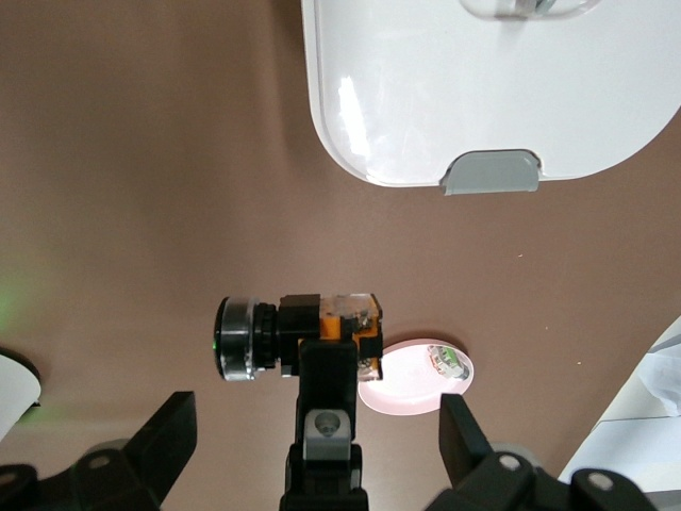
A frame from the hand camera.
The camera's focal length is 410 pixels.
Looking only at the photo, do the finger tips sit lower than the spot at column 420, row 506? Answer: no
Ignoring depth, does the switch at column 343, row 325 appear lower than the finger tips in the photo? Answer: no
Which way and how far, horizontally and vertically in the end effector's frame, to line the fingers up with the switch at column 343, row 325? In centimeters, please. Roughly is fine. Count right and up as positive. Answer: 1, 2
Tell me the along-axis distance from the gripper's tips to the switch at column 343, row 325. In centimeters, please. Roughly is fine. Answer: 6
